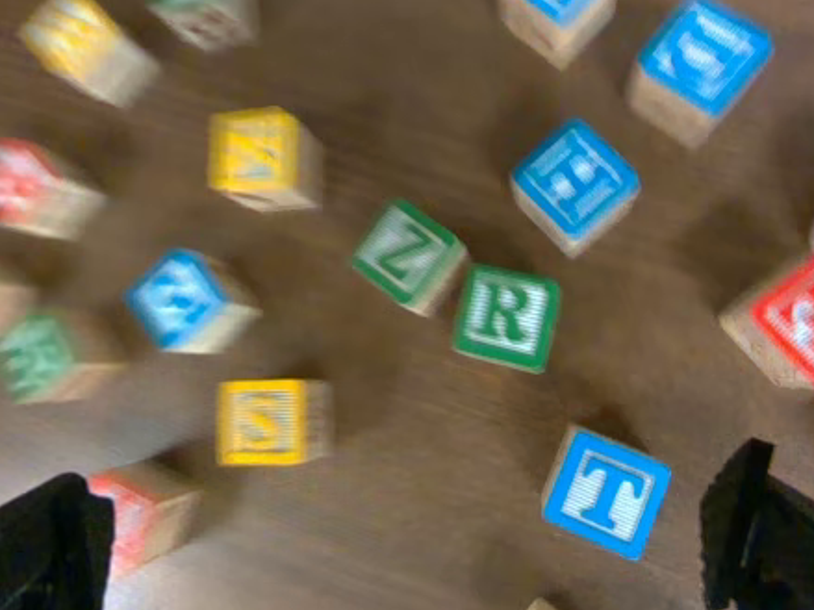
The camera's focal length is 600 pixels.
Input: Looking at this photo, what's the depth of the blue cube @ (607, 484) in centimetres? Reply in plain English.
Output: 18.8cm.
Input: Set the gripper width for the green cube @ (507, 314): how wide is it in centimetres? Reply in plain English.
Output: Best guess: 3.2cm.
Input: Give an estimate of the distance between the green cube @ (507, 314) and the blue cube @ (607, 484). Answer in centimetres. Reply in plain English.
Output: Straight line: 6.2cm.
